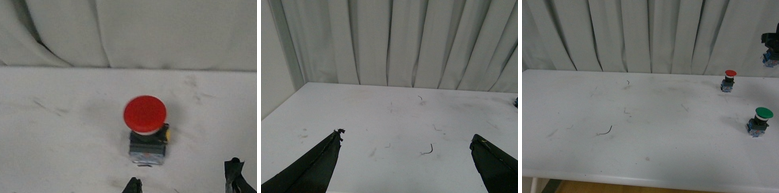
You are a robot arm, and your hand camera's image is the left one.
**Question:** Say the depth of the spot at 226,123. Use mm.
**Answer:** ~344 mm.

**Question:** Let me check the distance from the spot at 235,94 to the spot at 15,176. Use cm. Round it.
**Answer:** ~26 cm.

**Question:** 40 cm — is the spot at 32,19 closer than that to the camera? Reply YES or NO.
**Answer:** YES.

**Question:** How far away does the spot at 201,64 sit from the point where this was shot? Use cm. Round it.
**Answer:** ~38 cm.

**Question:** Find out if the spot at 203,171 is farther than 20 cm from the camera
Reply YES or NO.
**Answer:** YES.

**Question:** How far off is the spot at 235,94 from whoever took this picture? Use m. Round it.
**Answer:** ~0.37 m.

